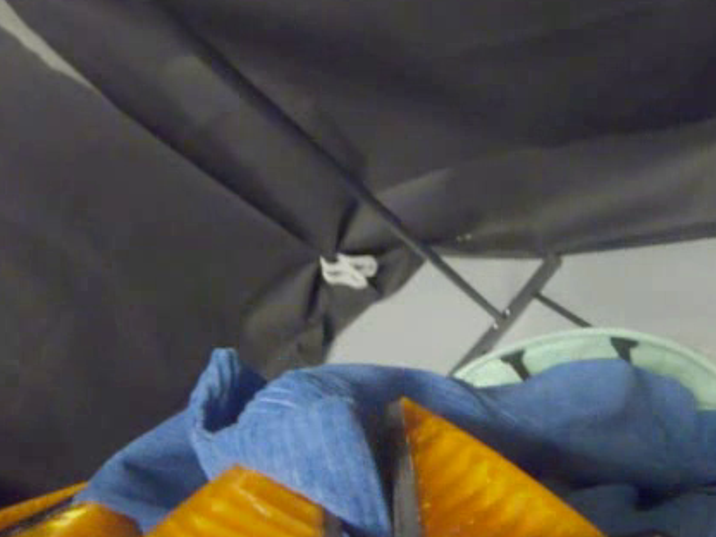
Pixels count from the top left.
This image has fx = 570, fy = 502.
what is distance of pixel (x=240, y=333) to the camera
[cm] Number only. 83.2
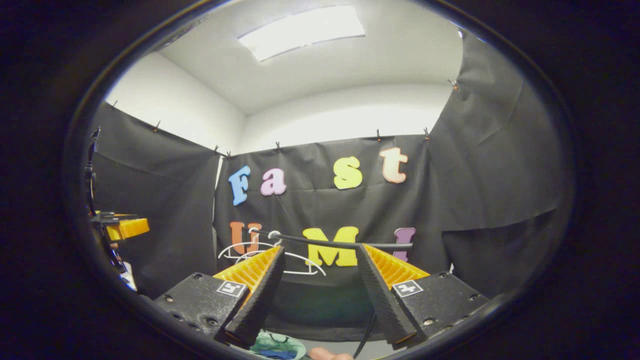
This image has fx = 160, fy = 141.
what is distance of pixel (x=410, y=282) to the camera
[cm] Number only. 6.6
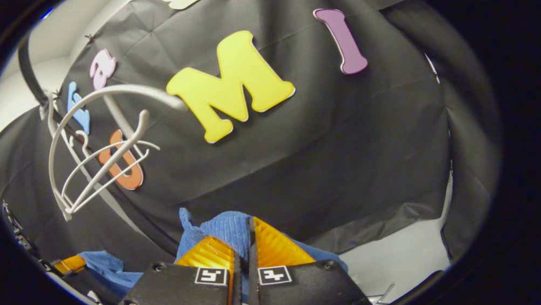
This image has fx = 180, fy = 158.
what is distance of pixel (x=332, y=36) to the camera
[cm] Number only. 41.5
